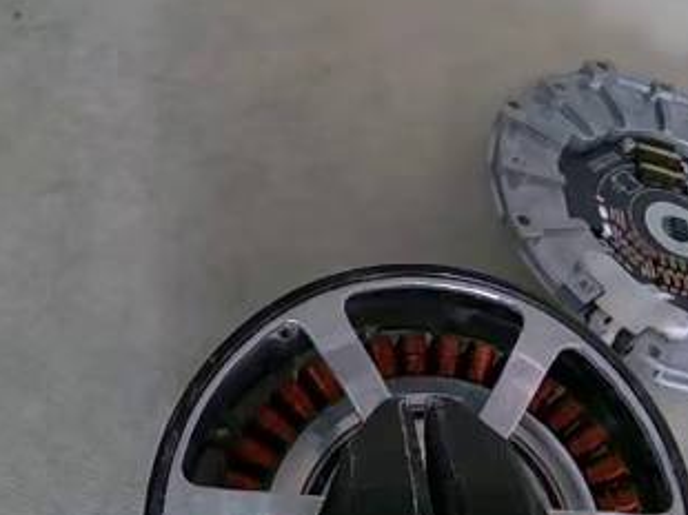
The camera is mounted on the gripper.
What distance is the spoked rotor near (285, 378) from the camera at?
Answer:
It's roughly 0.122 meters from the lens.
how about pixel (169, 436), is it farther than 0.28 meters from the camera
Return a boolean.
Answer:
false
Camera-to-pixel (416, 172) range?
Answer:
Depth: 0.200 meters.
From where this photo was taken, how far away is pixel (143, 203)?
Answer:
Maybe 0.186 meters.
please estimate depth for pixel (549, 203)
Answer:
0.171 meters from the camera.
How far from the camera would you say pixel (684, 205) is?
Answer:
I'd say 0.192 meters.
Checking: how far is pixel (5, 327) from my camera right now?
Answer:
Maybe 0.169 meters.
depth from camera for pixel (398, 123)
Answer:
Looks like 0.206 meters.
